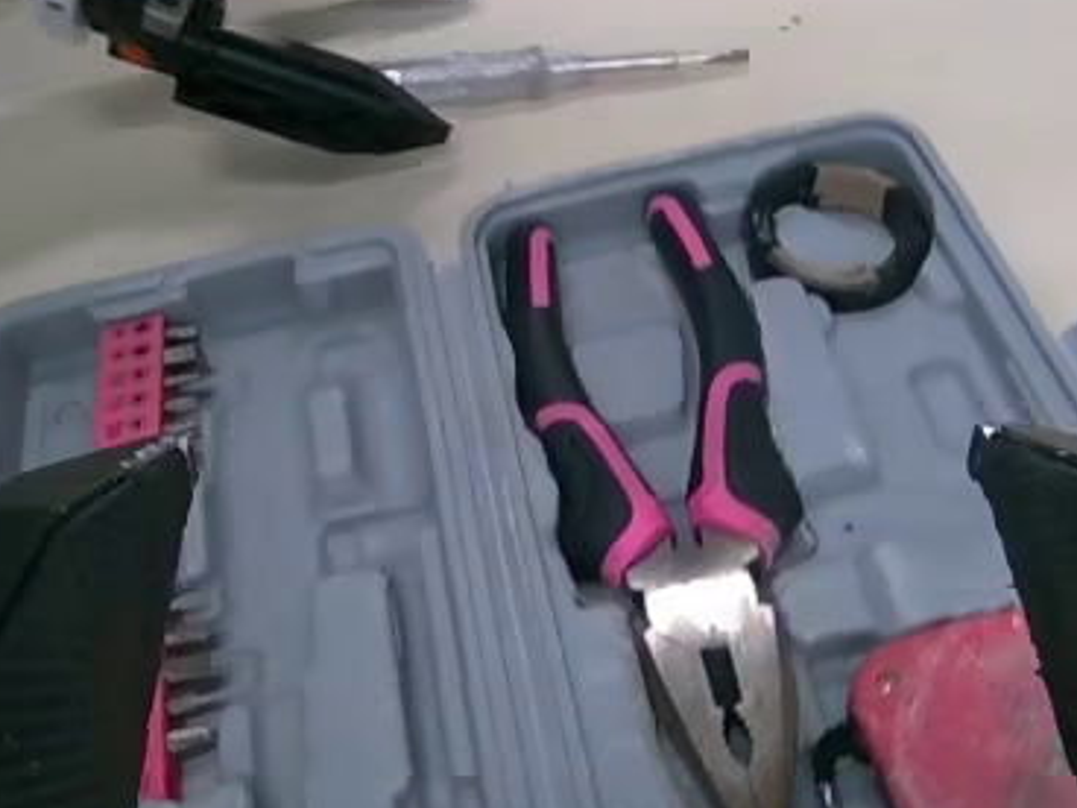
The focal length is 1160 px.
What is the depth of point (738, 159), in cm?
29.0
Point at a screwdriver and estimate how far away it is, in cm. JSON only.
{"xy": [531, 74], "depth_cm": 35.0}
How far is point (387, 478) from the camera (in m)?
0.263
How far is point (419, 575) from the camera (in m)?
0.246
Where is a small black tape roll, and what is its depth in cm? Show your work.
Position in the image: (856, 191)
Edge pixels: (754, 195), (917, 268)
Apparent size = √((917 − 754)² + (268 − 195)²) = 179 px
True size ≈ 4.2 cm
Distance from the camera = focal length × true size / apparent size = 1160 × 4.2 / 179 = 27.2 cm
